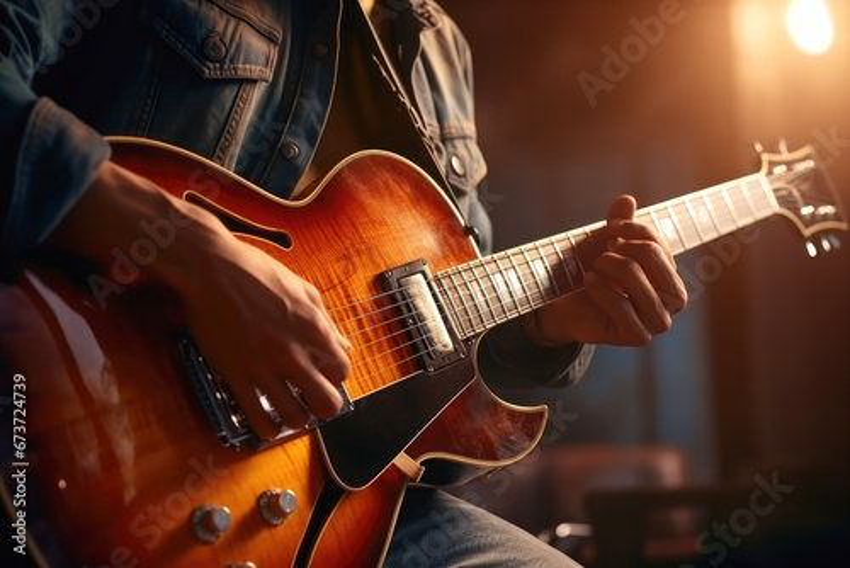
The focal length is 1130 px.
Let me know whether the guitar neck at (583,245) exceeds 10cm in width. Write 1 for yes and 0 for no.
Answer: 0
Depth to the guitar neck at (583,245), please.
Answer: 1.074m
